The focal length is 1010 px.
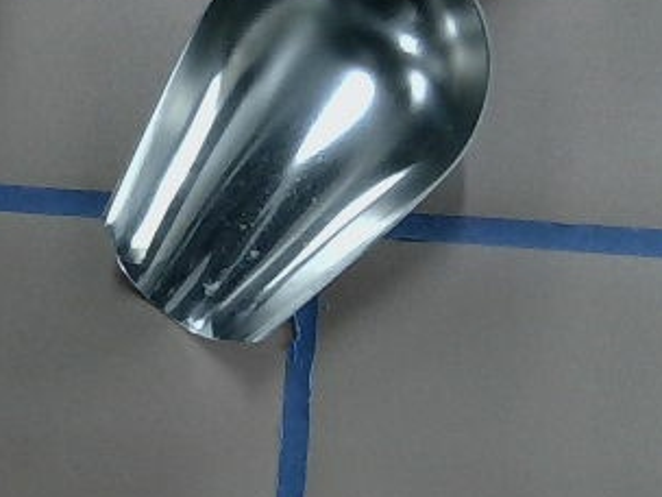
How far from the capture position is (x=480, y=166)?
1.216 ft

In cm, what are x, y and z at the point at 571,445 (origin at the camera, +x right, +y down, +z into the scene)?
(8.3, 6.9, 36.1)

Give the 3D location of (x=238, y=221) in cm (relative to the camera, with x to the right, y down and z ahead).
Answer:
(-3.2, -0.9, 34.6)

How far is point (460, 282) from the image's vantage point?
14.41 inches

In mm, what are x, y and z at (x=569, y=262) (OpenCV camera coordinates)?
(83, 5, 369)

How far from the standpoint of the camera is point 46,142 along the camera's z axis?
362 mm

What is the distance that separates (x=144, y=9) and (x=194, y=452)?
163 mm

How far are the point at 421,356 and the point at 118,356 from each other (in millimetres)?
108

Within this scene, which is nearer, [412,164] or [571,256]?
[412,164]

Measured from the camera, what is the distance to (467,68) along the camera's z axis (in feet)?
1.101

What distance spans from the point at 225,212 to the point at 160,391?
6.9 centimetres

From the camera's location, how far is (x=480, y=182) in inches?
14.58

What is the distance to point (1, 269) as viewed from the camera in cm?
35.6

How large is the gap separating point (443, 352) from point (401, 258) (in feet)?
0.119

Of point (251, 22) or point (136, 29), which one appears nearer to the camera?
point (251, 22)

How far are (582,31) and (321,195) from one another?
0.116 m

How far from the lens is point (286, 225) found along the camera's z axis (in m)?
0.345

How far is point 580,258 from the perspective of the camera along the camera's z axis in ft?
1.211

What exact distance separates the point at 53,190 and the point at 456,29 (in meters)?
0.152

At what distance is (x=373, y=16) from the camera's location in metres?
0.342

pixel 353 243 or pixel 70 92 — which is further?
pixel 70 92
